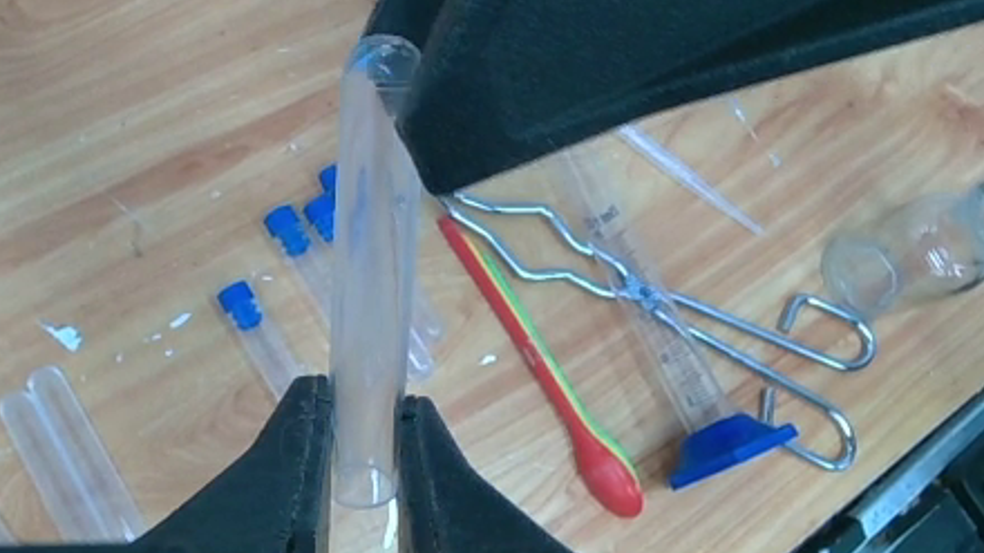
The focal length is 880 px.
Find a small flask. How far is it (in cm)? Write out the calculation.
Location: (942, 240)
Edge pixels: (912, 202), (939, 297)
Span in pixels = √((939 - 912)² + (297 - 202)²) = 99 px
Real span ≈ 4.3 cm
Depth = focal length × real span / span in pixels = 880 × 4.3 / 99 = 38.2 cm
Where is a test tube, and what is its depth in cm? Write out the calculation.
Location: (381, 193)
Edge pixels: (366, 507), (383, 37)
Span in pixels = √((383 - 366)² + (507 - 37)²) = 470 px
Real span ≈ 7.6 cm
Depth = focal length × real span / span in pixels = 880 × 7.6 / 470 = 14.2 cm
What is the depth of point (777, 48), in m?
0.097
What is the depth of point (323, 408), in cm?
13.5
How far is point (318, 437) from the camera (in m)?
0.121
